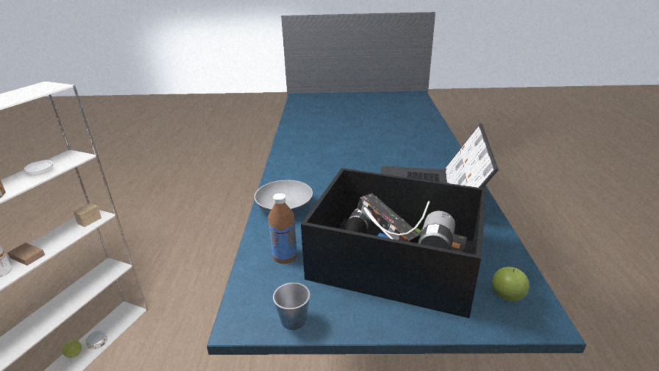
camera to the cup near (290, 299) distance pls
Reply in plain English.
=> Somewhere near 95.6cm.
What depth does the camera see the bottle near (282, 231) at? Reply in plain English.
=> Maybe 106.5cm.
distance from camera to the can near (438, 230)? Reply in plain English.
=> The can near (438, 230) sits about 95.8cm away.
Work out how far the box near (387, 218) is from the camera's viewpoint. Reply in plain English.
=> I'd say 104.9cm.
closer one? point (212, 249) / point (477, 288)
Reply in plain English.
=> Point (477, 288), by the look of it.
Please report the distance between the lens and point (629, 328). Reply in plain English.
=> Maybe 196.8cm.
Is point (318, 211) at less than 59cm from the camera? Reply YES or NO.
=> NO
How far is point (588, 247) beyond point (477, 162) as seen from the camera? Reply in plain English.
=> Point (588, 247) is 121.6cm farther back.
